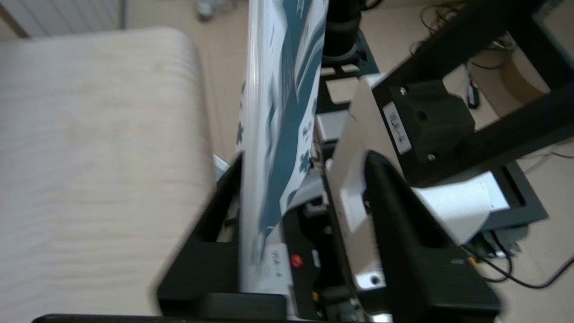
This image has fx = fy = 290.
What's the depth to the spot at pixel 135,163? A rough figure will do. 11 inches
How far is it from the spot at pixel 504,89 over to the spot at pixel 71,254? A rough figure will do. 69 inches
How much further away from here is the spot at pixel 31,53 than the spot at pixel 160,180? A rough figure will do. 2 inches
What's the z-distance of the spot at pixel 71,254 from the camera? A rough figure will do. 9 inches
